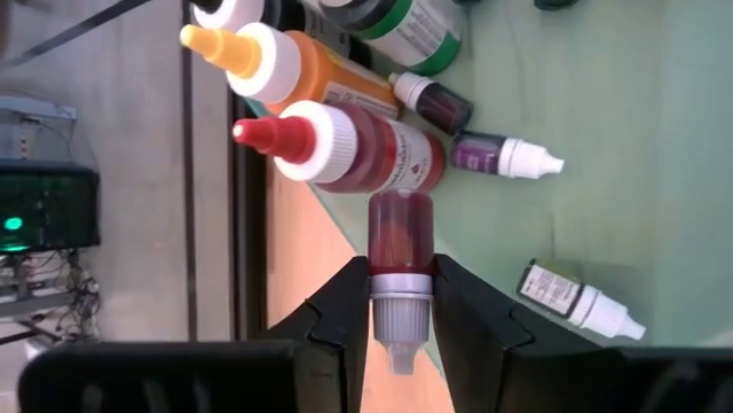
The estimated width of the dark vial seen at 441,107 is 2 cm.
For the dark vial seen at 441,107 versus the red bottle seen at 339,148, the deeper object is the dark vial.
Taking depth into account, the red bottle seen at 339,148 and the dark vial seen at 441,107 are 8 cm apart.
